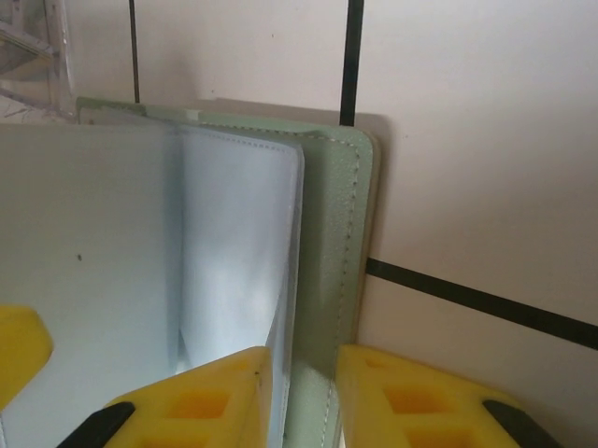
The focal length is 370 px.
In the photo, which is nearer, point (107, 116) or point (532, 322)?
point (532, 322)

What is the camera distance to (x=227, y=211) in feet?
0.328

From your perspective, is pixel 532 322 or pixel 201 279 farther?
pixel 201 279

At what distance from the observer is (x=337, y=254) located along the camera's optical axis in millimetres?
86

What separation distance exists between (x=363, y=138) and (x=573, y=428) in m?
0.064

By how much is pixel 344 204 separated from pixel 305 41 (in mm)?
39

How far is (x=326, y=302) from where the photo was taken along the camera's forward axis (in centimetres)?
9.0

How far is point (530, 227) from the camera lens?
0.061m

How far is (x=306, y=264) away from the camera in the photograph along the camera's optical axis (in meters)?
0.091

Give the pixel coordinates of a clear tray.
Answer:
(33,55)

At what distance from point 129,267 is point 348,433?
0.238 feet

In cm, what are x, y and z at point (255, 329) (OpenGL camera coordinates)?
(-1.2, -2.7, -9.9)

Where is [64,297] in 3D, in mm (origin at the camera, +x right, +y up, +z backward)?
(-58, -17, -90)

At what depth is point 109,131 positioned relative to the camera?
0.296 ft

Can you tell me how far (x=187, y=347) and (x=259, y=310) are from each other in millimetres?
47

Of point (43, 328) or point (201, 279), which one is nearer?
point (43, 328)

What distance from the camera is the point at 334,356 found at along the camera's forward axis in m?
0.092

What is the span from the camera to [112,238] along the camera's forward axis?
9.7 cm
